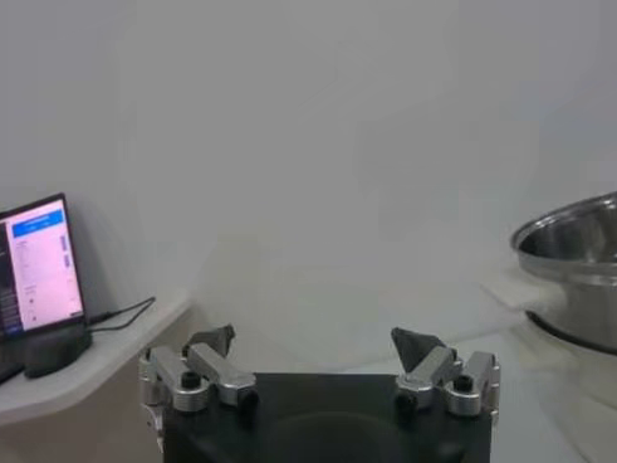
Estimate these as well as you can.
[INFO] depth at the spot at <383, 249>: 28.1 inches.
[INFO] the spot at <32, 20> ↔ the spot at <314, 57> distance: 20.5 inches.
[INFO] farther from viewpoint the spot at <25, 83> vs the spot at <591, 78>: The spot at <25, 83>.
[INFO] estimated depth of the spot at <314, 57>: 26.9 inches.
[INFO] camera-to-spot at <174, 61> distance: 28.0 inches.
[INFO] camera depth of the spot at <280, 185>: 28.3 inches.
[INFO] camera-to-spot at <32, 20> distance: 28.8 inches.
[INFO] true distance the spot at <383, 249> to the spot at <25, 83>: 28.5 inches.
